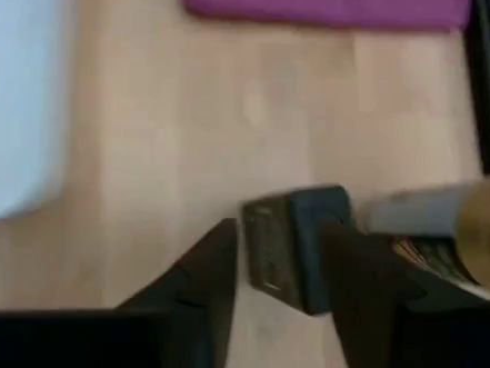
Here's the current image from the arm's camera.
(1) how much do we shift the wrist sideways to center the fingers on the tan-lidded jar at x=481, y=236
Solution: Estimate: 9.9 cm right.
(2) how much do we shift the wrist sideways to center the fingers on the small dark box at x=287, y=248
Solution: Estimate: 1.2 cm right.
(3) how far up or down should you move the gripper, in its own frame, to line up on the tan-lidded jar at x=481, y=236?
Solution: Go 2.8 cm down.
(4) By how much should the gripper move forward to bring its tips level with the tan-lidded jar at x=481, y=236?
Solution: Looks like 4.5 cm.
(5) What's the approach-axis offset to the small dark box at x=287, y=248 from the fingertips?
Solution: It's 4.8 cm.
